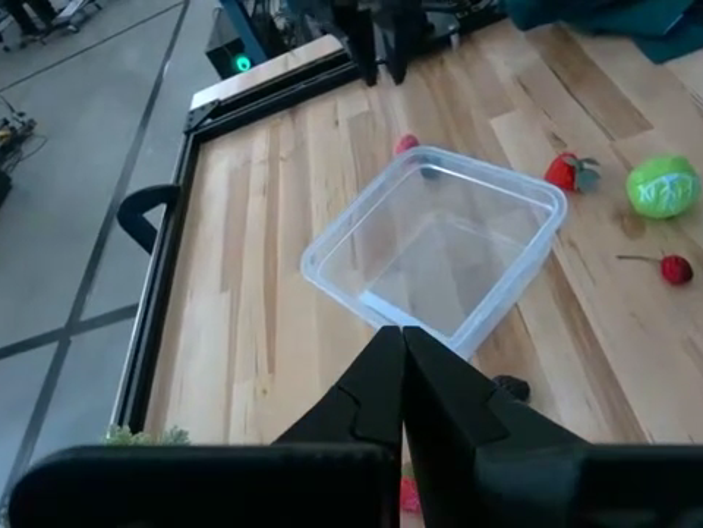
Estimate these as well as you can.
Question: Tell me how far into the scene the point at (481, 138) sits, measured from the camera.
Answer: about 51.7 centimetres

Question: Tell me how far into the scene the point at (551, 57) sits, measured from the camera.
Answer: about 55.6 centimetres

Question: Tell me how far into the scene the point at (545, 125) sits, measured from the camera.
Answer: about 49.1 centimetres

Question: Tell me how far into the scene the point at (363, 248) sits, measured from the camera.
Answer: about 46.2 centimetres

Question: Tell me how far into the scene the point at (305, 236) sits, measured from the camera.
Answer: about 52.4 centimetres

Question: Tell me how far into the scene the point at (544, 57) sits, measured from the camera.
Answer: about 56.1 centimetres

